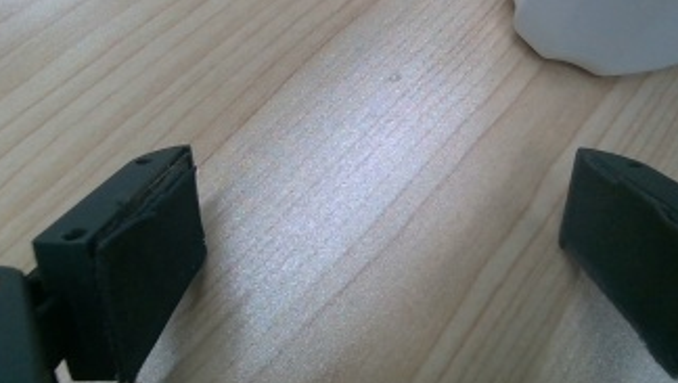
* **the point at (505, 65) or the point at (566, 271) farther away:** the point at (505, 65)
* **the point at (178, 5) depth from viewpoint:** 13.0 centimeters
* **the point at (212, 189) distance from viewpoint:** 10.8 centimeters
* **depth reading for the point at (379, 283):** 9.9 centimeters
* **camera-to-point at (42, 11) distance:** 13.0 centimeters
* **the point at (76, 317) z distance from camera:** 6.6 centimeters
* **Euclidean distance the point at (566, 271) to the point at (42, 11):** 15.4 centimeters
